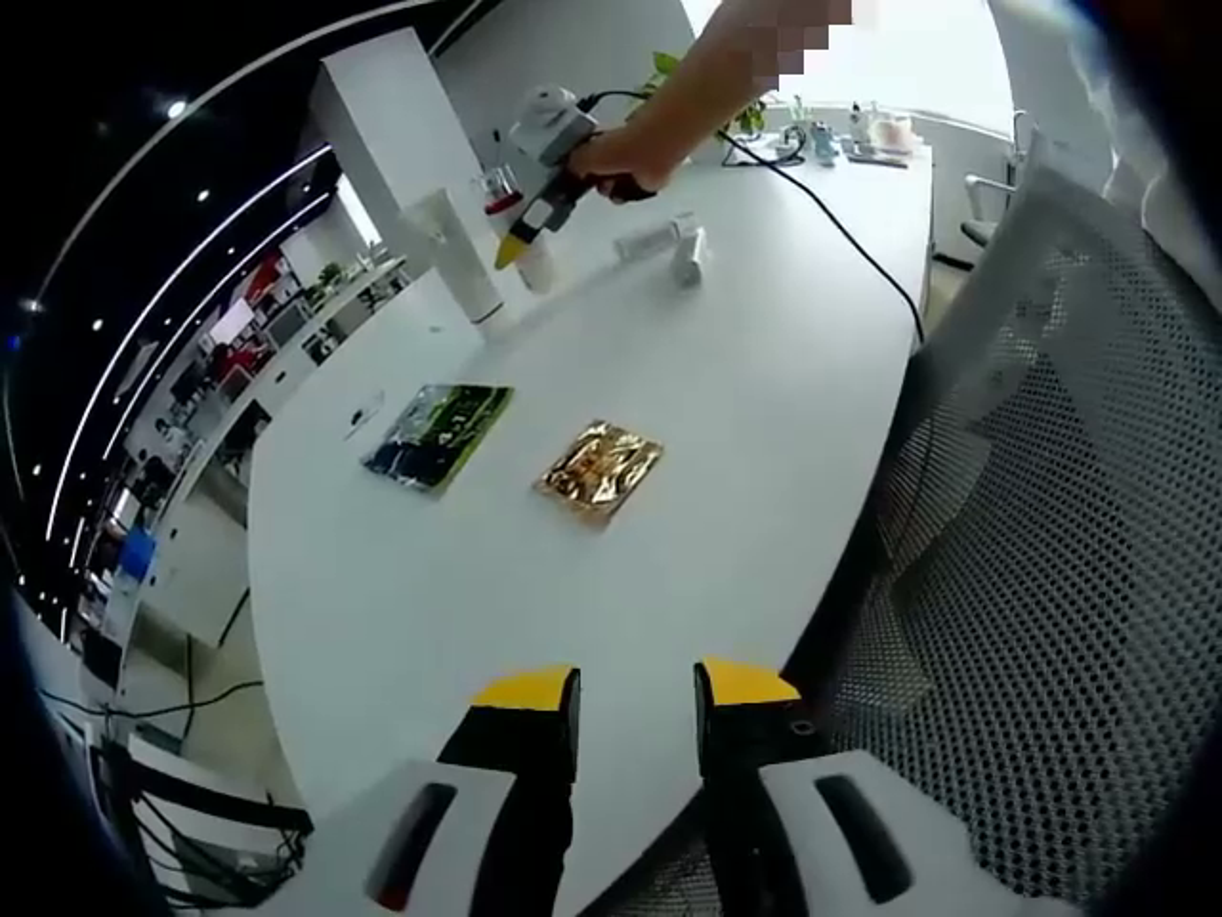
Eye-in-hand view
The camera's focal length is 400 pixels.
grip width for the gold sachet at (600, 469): 60 millimetres
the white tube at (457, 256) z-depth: 333 millimetres
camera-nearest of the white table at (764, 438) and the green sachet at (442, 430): the white table
